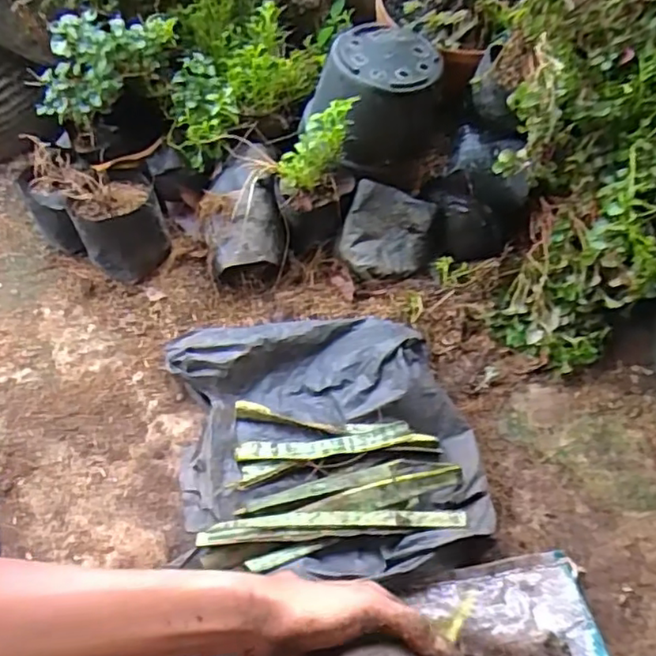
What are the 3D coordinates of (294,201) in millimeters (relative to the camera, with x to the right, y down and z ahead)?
(-42, -150, 722)

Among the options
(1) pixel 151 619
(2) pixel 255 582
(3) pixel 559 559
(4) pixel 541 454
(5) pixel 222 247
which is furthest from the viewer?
(5) pixel 222 247

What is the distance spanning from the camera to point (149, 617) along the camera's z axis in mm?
332

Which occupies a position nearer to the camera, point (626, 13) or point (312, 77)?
point (626, 13)

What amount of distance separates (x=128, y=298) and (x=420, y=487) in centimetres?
41.3

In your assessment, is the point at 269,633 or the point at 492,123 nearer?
the point at 269,633

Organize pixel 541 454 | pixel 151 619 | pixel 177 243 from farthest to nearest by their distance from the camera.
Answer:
pixel 177 243, pixel 541 454, pixel 151 619

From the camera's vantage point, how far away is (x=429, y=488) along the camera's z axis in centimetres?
57.2

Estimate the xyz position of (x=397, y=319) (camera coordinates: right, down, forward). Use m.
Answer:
(0.074, -0.009, 0.686)

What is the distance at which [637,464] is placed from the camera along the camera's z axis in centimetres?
61.2

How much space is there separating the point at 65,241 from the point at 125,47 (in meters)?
0.258

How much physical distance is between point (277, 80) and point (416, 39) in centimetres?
18.4

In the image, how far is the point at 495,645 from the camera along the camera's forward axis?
498 millimetres

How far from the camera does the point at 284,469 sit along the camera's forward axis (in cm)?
59.0

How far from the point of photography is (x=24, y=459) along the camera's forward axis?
1.969 ft

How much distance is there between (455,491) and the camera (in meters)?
0.576

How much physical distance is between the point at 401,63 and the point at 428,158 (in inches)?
4.39

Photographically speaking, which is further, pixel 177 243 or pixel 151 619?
pixel 177 243

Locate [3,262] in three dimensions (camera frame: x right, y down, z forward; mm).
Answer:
(-434, -87, 777)

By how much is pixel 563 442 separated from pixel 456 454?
110 mm

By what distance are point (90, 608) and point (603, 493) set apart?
1.554 ft

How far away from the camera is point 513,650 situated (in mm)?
493

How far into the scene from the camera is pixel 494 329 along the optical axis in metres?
0.705
